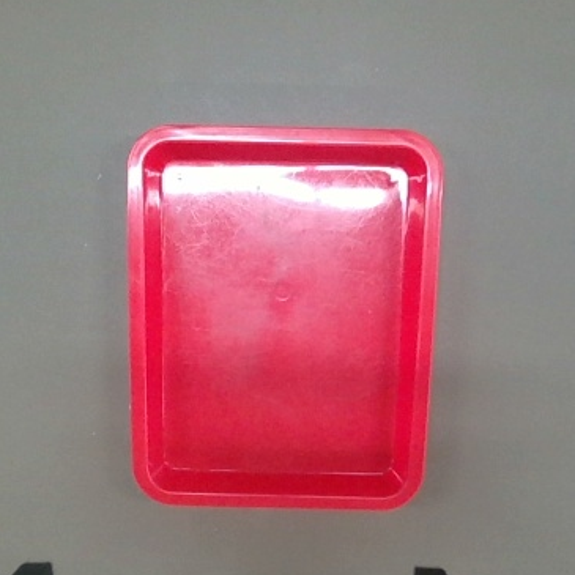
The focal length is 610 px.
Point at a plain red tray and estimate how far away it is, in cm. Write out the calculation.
Position in the image: (284, 244)
Edges: (278, 505), (286, 130)
Size in the image = √((286 − 278)² + (505 − 130)²) = 375 px
Real size ≈ 32.7 cm
Depth = focal length × real size / size in the image = 610 × 32.7 / 375 = 53.2 cm
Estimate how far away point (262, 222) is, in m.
0.541
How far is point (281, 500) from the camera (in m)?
0.556
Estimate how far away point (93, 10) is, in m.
0.514
